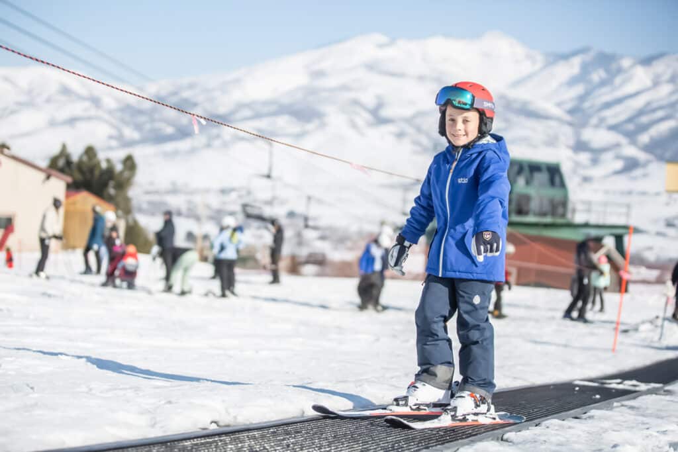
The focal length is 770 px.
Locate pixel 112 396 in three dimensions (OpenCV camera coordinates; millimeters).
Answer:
(-1140, 859, 3891)

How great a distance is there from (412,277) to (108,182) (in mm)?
21135

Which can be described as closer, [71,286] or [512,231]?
[71,286]

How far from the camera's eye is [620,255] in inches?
1168

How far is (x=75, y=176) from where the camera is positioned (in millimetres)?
42438

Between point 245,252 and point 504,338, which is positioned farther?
point 245,252

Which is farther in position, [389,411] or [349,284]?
[349,284]

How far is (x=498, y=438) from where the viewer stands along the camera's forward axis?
3578mm

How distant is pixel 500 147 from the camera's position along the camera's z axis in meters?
4.20

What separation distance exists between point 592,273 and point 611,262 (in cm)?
1192

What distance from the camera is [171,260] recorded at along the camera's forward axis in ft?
51.3

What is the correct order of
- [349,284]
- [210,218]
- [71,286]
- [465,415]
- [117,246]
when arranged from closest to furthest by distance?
[465,415] → [71,286] → [117,246] → [349,284] → [210,218]

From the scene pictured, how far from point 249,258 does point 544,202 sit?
37.8 ft

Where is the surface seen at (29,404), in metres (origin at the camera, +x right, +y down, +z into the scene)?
(-1.41, 0.81, 3.54)

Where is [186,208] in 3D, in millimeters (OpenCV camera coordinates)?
(-15703, -1771, 79625)

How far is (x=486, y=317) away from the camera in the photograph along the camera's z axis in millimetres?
4121

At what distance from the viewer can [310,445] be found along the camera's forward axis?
10.5 ft

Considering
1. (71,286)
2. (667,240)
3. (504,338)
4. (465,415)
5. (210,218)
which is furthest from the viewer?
(210,218)

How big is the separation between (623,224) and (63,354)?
98.3ft

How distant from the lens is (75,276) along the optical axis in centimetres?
1698

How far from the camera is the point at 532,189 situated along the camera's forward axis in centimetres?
2945

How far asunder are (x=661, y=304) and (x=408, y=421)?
20914 millimetres

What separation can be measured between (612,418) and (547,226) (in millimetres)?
25479
